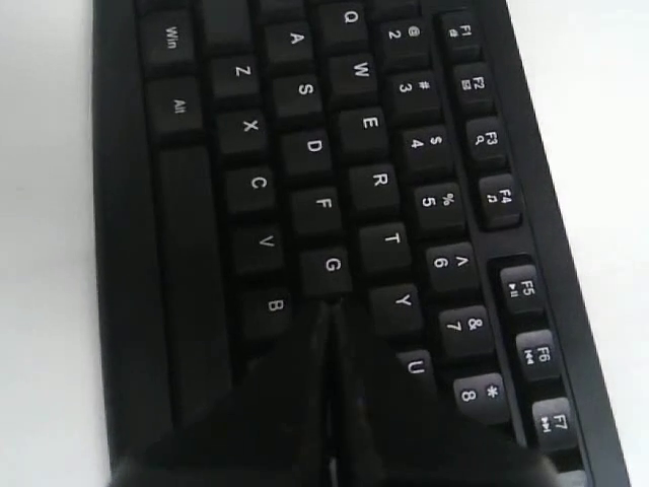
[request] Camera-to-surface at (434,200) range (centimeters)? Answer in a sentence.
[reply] The surface at (434,200) is at a depth of 15.5 cm.
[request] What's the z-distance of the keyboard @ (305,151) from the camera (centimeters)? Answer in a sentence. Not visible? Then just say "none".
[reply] The keyboard @ (305,151) has a depth from the camera of 15.7 cm.
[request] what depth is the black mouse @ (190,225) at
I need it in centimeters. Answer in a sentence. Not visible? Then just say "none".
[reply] none
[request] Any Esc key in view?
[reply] No
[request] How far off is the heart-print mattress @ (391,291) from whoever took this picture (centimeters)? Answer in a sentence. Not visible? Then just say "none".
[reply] none
